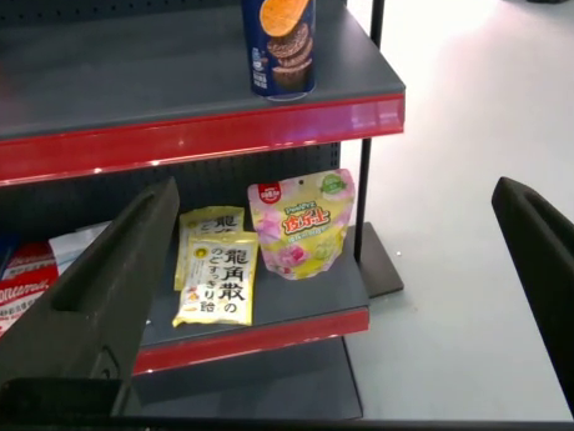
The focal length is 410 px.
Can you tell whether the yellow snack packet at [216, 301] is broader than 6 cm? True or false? True
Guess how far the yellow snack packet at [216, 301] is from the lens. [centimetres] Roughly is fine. 70 cm
